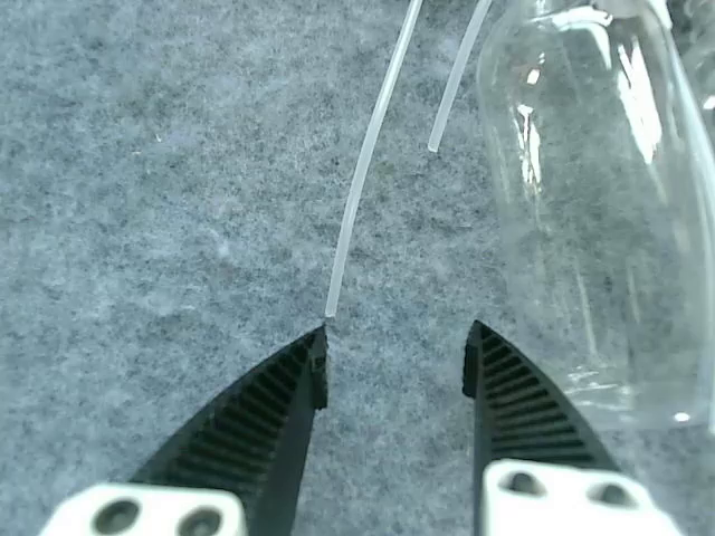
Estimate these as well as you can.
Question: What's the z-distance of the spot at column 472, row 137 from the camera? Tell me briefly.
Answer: Estimated at 13.8 centimetres.

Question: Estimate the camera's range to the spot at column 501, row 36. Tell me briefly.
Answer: Looks like 14.0 centimetres.

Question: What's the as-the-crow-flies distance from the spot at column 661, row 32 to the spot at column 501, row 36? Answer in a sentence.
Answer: They're about 4.3 centimetres apart.

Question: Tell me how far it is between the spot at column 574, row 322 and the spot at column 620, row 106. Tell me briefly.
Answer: Roughly 5.9 centimetres.

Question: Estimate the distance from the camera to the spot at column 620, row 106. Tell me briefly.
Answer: 13.5 centimetres from the camera.

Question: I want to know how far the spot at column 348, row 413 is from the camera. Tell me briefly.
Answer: Around 13.4 centimetres.

